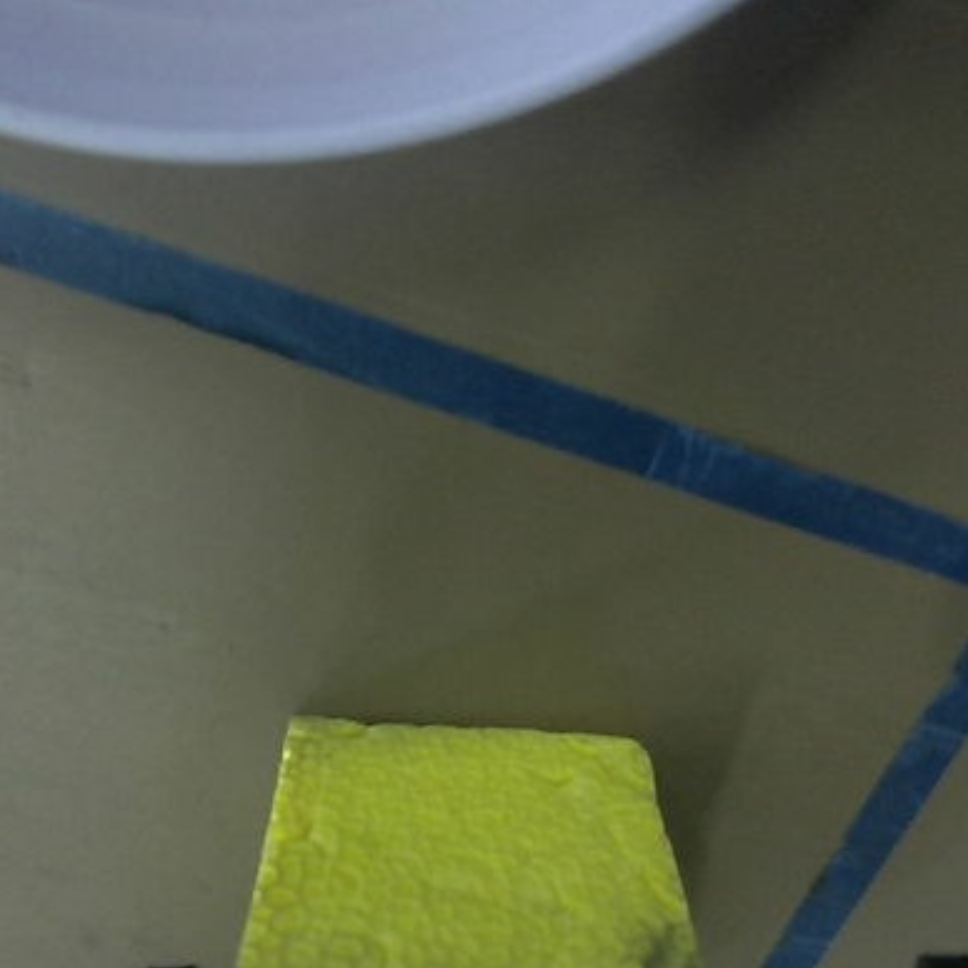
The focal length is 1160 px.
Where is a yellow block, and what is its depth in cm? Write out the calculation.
Pixel: (463, 931)
Edge pixels: (243, 942), (696, 942)
Size in pixels = 696 − 243 = 453 px
True size ≈ 5.8 cm
Distance from the camera = focal length × true size ÷ size in pixels = 1160 × 5.8 ÷ 453 = 14.9 cm
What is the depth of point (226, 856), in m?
0.203
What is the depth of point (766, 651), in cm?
18.7
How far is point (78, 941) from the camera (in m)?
0.211
